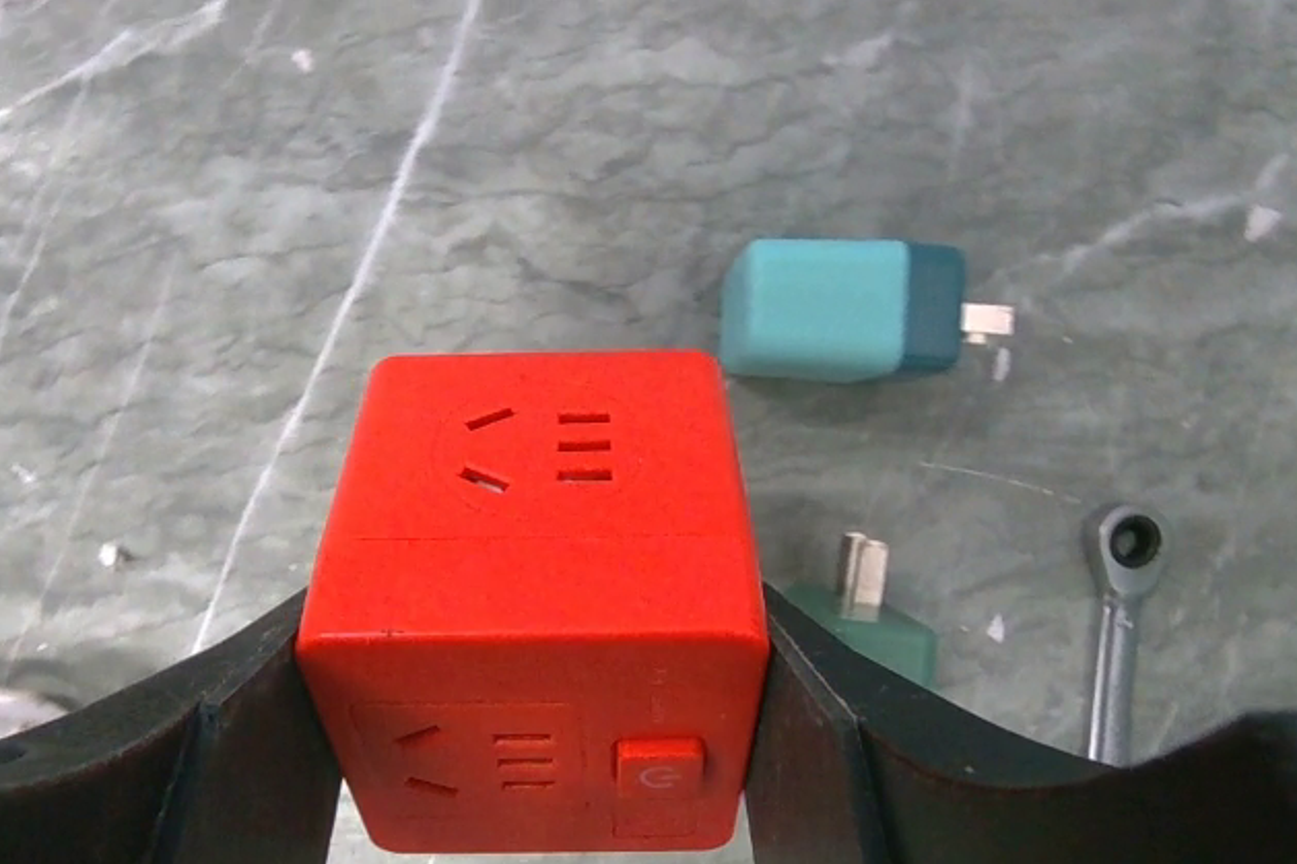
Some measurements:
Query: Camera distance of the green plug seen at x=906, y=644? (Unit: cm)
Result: 18.6 cm
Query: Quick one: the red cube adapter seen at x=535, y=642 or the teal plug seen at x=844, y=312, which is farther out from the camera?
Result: the teal plug
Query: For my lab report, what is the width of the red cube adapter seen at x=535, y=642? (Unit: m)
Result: 0.056 m
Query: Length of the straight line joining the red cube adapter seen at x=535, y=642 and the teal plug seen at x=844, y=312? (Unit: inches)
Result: 4.3 in
